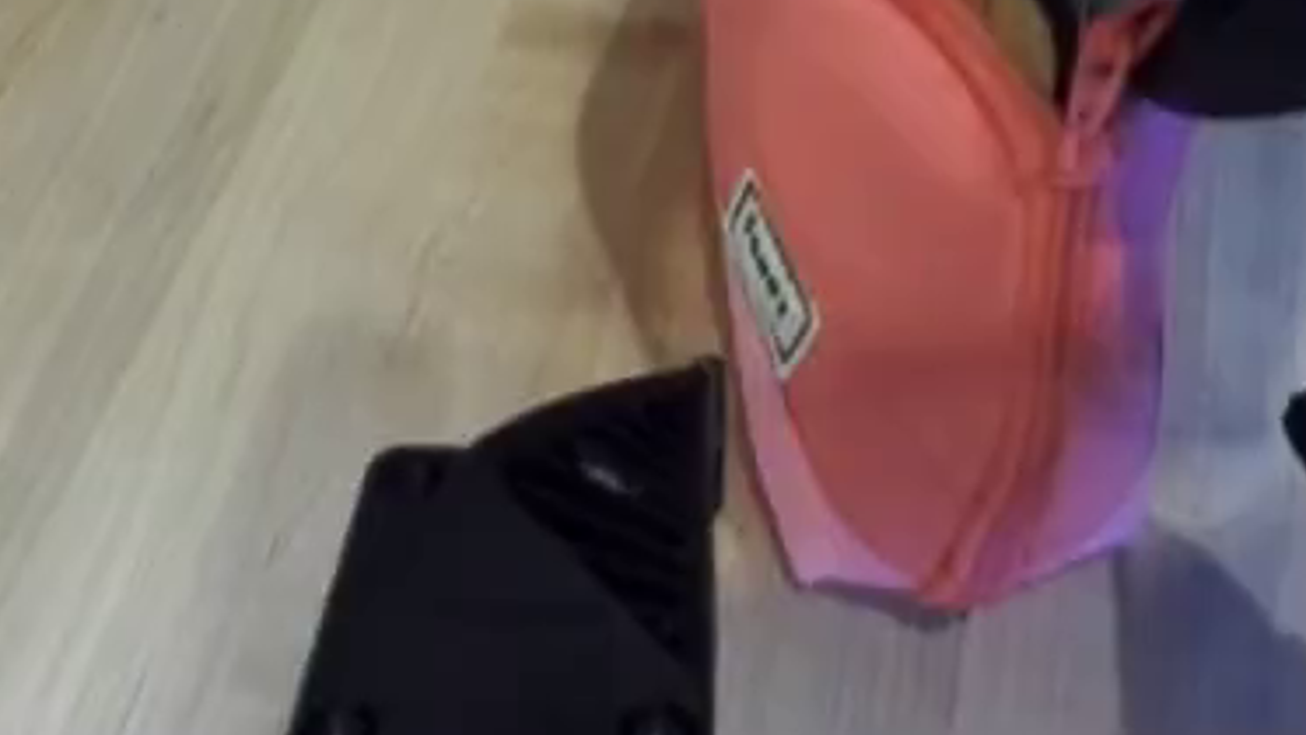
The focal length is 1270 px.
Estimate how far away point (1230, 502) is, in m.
0.28
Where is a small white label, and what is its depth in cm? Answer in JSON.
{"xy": [779, 295], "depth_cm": 23.5}
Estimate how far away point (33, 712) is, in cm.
23.5
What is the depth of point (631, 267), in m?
0.29
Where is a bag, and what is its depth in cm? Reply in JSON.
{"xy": [940, 211], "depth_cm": 20.2}
